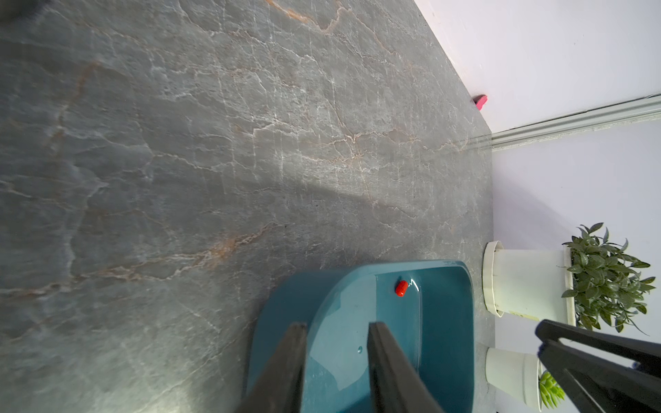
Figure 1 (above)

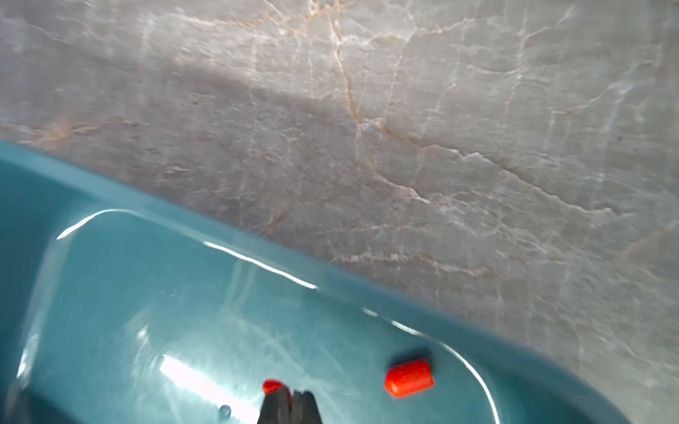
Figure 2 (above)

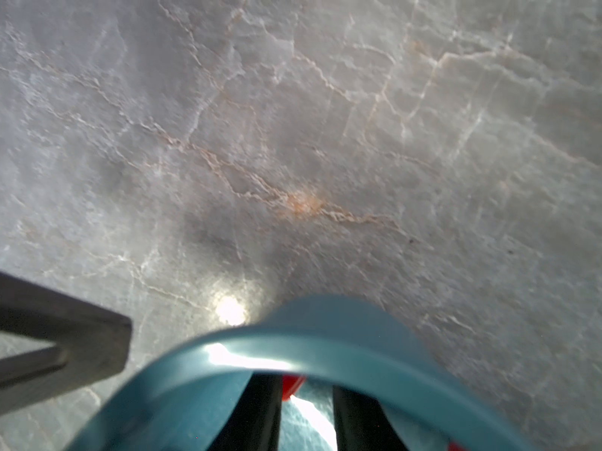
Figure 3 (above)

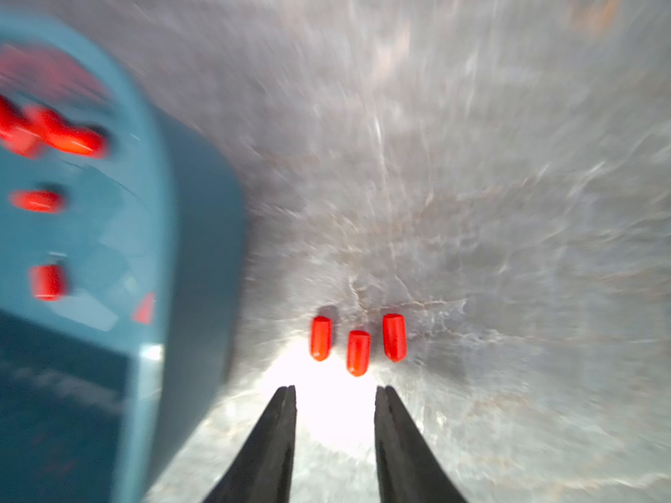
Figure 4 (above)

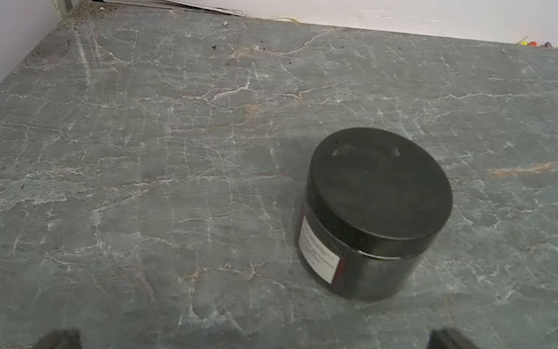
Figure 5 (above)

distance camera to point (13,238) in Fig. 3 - 14.1cm.
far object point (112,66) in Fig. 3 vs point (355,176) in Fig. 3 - Point (112,66) in Fig. 3.
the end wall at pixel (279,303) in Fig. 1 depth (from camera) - 14.2cm.
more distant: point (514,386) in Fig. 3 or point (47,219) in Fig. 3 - Point (47,219) in Fig. 3.
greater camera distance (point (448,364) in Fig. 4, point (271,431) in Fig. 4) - Point (448,364) in Fig. 4.
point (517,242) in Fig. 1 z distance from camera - 62.7cm.
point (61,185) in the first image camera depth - 9.8cm.
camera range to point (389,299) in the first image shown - 24.4cm.
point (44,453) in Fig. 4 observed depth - 12.5cm.
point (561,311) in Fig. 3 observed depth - 8.7cm.
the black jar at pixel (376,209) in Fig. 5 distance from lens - 17.6cm.
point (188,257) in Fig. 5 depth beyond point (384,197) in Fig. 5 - 3.5cm.
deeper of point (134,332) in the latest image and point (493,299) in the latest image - Point (493,299) in the latest image.
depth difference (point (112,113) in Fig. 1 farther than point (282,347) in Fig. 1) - 3.1cm.
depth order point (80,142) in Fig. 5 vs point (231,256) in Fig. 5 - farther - Point (80,142) in Fig. 5.
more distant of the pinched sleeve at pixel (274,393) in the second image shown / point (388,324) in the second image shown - Point (388,324) in the second image shown.
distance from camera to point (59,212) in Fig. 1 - 9.7cm.
